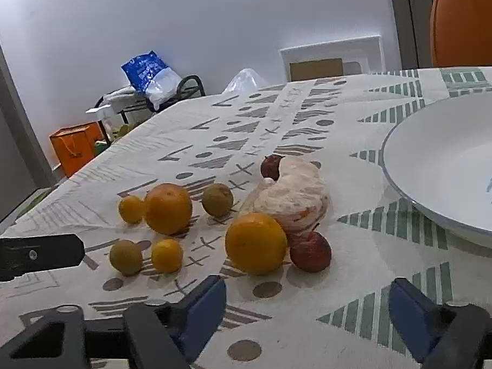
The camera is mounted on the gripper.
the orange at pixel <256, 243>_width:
4.0 cm.
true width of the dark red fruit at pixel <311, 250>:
2.5 cm.
